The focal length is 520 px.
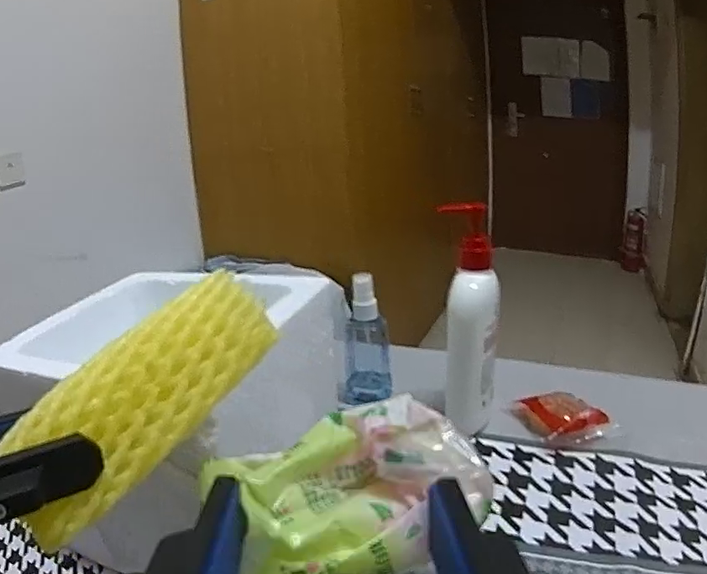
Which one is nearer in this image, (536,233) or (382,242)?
(382,242)

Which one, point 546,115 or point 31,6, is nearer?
point 31,6

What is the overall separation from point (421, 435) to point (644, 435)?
394 mm

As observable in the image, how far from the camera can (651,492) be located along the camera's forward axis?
1.113ft

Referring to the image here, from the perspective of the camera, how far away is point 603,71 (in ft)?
10.483

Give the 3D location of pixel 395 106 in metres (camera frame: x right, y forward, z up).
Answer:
(0.155, 1.823, 0.673)

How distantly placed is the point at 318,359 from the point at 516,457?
197 millimetres

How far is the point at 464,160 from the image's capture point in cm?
299.8

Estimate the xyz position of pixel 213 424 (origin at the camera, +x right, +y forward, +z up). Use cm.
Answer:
(-6.3, 22.1, -6.1)

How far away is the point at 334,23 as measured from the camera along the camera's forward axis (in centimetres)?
136.6

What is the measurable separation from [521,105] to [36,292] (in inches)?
135.06

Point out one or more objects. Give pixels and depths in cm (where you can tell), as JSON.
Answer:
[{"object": "green-and-pink plastic tissue pack", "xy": [348, 501], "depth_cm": 11.4}, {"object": "houndstooth cloth", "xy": [671, 543], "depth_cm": 28.5}, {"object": "red snack packet", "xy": [562, 417], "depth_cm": 41.5}, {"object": "pump bottle", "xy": [473, 341], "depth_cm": 40.5}, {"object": "white foam box", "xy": [285, 333]}]

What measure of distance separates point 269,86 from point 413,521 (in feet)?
5.206

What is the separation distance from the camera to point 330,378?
0.364 meters

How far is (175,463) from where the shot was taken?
22.4 cm

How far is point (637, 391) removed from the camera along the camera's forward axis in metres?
0.483

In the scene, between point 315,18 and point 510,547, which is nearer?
point 510,547

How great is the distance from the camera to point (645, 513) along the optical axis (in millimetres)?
318
